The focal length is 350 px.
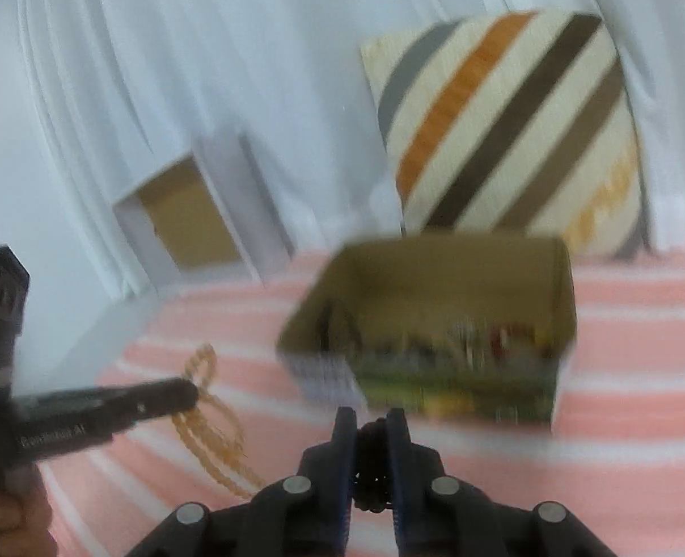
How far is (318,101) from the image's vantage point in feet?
1.652

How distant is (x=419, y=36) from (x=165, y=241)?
838 millimetres

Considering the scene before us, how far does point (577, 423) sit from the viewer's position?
0.781ft

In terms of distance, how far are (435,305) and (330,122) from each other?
0.329 m

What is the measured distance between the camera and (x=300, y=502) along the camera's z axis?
0.066 m

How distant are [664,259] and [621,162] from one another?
0.538 feet

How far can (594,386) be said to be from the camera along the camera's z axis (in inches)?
10.23

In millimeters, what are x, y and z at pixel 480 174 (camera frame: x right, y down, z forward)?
(180, -144, 427)

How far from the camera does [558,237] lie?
33.3 cm

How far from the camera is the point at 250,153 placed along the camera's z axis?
64.7 centimetres

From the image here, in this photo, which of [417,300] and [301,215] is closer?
[417,300]

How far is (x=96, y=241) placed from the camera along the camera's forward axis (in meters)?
0.925

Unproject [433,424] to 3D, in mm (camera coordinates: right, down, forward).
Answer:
(85, 136, 299)

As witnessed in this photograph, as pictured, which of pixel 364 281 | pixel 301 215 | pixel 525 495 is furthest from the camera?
pixel 301 215

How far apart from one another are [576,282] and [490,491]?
0.309 meters

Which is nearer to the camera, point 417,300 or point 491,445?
point 491,445

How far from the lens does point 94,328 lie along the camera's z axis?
0.946 metres

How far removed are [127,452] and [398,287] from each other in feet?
1.564

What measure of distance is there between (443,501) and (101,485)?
0.538 m

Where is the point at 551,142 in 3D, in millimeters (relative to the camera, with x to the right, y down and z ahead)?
(262, -186, 367)

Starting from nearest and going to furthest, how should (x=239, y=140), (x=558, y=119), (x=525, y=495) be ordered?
(x=525, y=495) < (x=558, y=119) < (x=239, y=140)

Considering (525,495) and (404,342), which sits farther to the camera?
(404,342)

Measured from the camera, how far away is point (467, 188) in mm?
444
